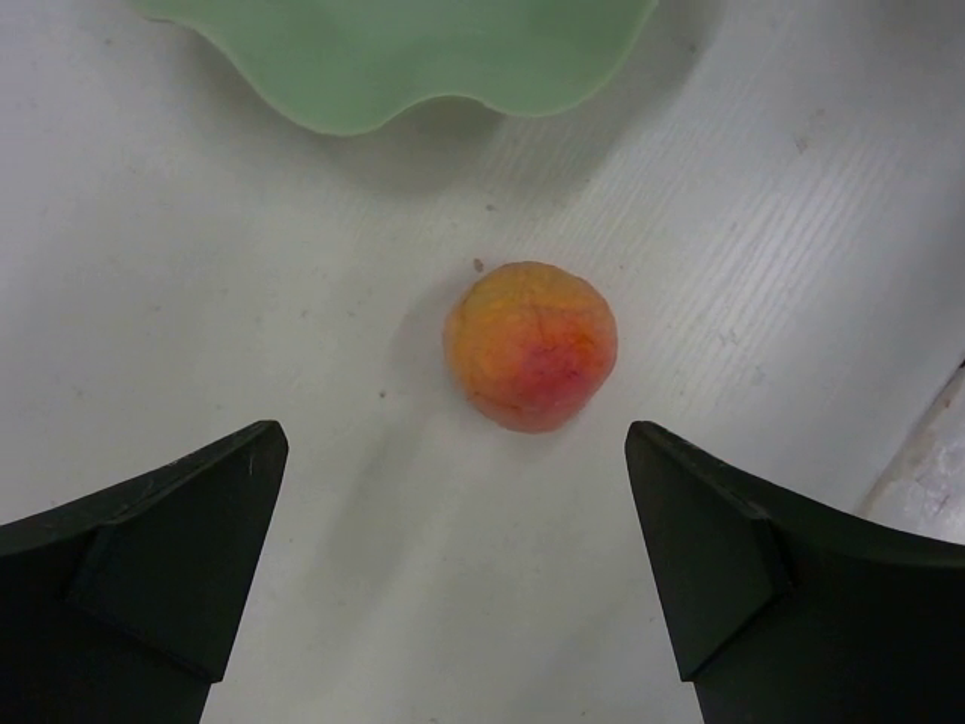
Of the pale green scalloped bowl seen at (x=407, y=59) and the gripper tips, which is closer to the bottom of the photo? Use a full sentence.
The gripper tips are nearer the bottom of the photo than the pale green scalloped bowl seen at (x=407, y=59).
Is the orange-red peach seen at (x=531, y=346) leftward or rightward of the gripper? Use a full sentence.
For alignment with the orange-red peach seen at (x=531, y=346), the direction of travel is right.
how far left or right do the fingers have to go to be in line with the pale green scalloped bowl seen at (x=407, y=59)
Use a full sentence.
The side offset from the fingertips to the pale green scalloped bowl seen at (x=407, y=59) works out to 0.7 inches to the left.
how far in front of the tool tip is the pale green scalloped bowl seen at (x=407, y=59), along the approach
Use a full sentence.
To be level with the pale green scalloped bowl seen at (x=407, y=59), the gripper must still advance 5.1 inches.
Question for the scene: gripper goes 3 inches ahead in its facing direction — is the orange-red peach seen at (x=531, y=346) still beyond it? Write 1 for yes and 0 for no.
0
